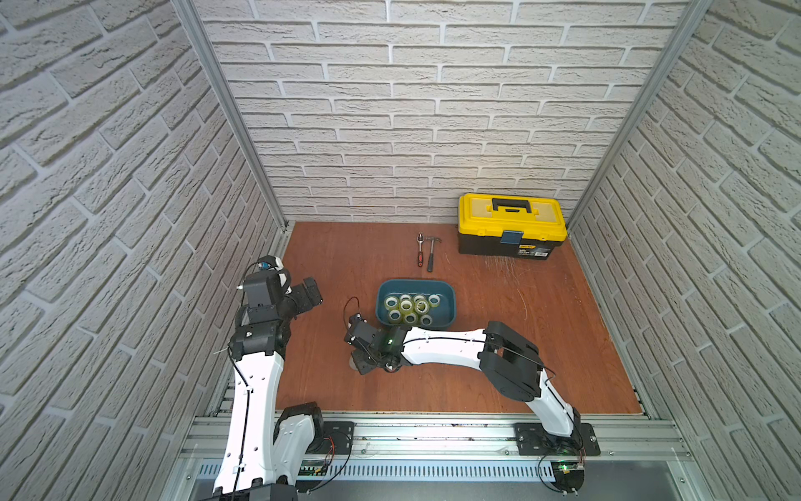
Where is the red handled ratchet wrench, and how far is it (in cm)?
(420, 237), 116.7 cm
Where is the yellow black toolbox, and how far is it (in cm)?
(529, 227), 100.4 cm
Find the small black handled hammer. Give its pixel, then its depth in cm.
(433, 239), 117.3 cm
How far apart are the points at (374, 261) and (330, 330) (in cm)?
29.3
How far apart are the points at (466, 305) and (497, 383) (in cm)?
48.9
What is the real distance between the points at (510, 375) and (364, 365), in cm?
40.3
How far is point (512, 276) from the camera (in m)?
1.075
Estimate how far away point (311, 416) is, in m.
0.650
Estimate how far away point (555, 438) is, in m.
0.657
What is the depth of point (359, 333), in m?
0.672
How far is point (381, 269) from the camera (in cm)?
109.7
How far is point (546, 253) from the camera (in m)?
1.080
